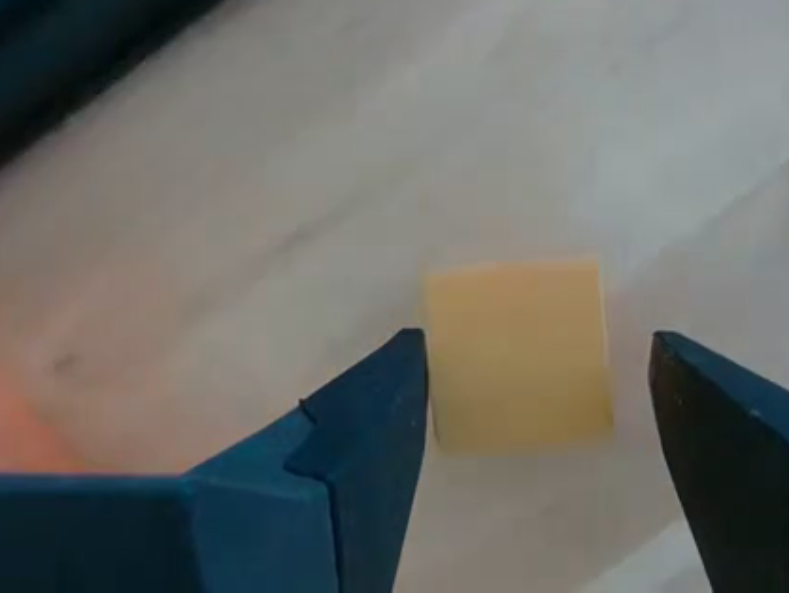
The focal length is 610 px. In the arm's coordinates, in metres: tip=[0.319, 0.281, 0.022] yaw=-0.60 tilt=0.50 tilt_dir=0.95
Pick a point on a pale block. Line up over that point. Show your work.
Pale block: at (516, 352)
Going straight down, the gripper lands at: (536, 365)
Offset right in the picture ≈ -0.004 m
Offset up in the picture ≈ 0.002 m
Picture right, in the arm's axes = (cos(yaw), sin(yaw)) = (cos(-0.60), sin(-0.60)) = (0.825, -0.565)
Picture up, in the arm's axes = (-sin(yaw), cos(yaw)) = (0.565, 0.825)
Move = offset right × picture right + offset up × picture up = -0.004 × (0.825, -0.565) + 0.002 × (0.565, 0.825) = (-0.002, 0.004) m
Target = tip + move = (0.319, 0.281) + (-0.002, 0.004) = (0.317, 0.285) m
Length of the move = √((-0.002)² + 0.004²) = 0.004 m
Lined up to begin with (within 0.02 m)? 0.004 < 0.02, so yes
